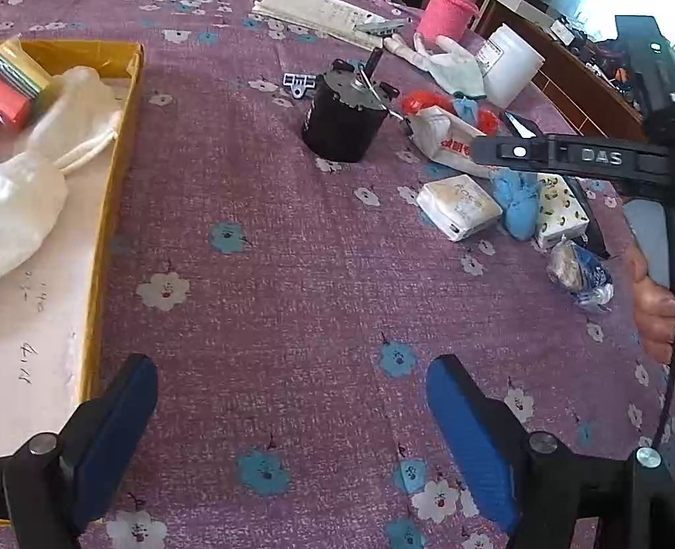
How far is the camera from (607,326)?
314 millimetres

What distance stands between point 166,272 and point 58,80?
17.0 centimetres

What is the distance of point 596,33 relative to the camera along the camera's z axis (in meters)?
1.068

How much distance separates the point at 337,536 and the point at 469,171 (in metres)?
0.322

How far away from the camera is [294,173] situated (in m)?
0.276

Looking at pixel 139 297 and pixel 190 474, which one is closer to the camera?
pixel 190 474

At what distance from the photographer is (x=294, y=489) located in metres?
0.157

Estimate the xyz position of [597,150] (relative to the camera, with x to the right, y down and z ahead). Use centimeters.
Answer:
(13.7, -6.1, 17.2)

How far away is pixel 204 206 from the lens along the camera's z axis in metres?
0.232

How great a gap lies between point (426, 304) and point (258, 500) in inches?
6.00

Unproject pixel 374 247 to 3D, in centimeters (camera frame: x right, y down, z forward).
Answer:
(2.4, -1.8, 26.3)

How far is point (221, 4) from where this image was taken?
1.470 feet

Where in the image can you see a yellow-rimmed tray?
(111, 208)

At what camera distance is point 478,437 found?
8.5cm

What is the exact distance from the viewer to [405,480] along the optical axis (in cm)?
17.7

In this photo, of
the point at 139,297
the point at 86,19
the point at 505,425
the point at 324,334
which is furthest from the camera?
the point at 86,19

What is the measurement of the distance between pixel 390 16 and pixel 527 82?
0.290 meters

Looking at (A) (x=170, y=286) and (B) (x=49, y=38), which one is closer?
(A) (x=170, y=286)

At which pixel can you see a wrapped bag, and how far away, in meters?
(579, 271), 0.291 meters
